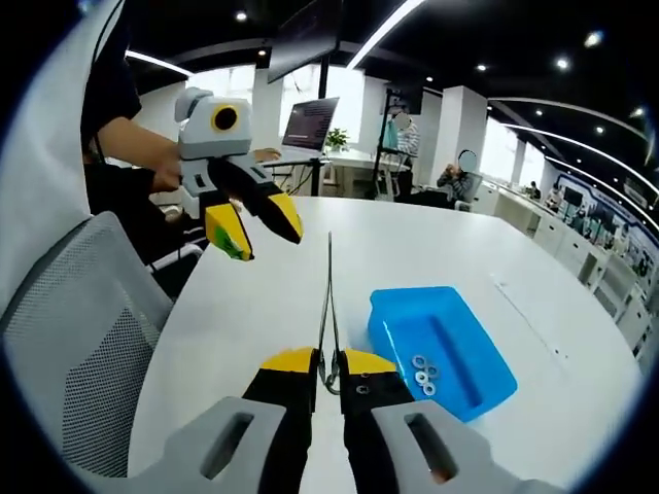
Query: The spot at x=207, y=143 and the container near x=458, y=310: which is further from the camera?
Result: The container near x=458, y=310 sits farther back.
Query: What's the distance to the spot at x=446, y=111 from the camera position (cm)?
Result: I'd say 325.3cm.
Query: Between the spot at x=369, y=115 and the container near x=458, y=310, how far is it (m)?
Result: The distance is about 4.492m.
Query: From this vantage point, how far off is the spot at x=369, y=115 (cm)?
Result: I'd say 369.9cm.
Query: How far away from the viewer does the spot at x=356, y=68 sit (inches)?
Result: Estimated at 124.6in.
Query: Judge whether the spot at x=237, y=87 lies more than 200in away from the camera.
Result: Nope.
